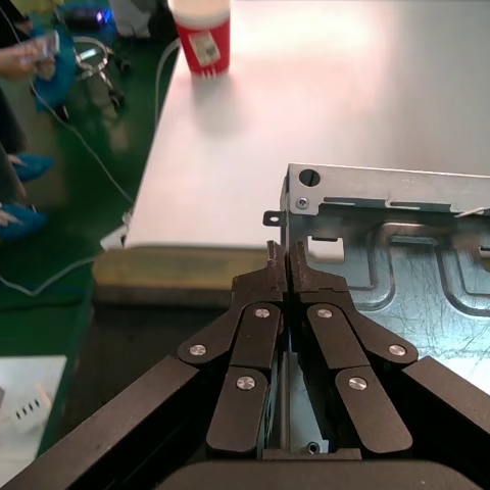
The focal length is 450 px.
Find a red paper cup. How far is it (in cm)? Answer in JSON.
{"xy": [212, 26], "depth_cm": 60.1}
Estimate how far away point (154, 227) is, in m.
0.50
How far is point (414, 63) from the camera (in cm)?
63.5
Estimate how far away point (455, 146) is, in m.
0.54
